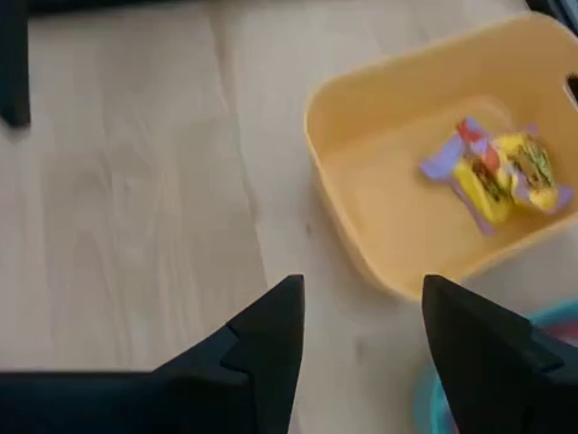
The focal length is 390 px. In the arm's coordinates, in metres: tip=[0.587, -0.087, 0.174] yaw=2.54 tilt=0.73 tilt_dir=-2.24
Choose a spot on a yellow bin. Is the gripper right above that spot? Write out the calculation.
Yellow bin: at (386, 112)
Going straight down, the gripper lands at: (325, 334)
Gap right in the image ≈ 0.042 m
Gap up in the image ≈ 0.156 m
Image right, in the arm's axes = (cos(yaw), sin(yaw)) = (cos(2.54), sin(2.54)) = (-0.824, 0.566)
Image up, in the arm's axes = (-sin(yaw), cos(yaw)) = (-0.566, -0.824)
Move = gap right × image right + gap up × image up = 0.042 × (-0.824, 0.566) + 0.156 × (-0.566, -0.824) = (-0.123, -0.105) m
New position = tip + move = (0.587, -0.087) + (-0.123, -0.105) = (0.464, -0.192) m
Distance to move = √((-0.123)² + (-0.105)²) = 0.162 m
Lined up (within 0.02 m)? 0.162 ≥ 0.02, so no
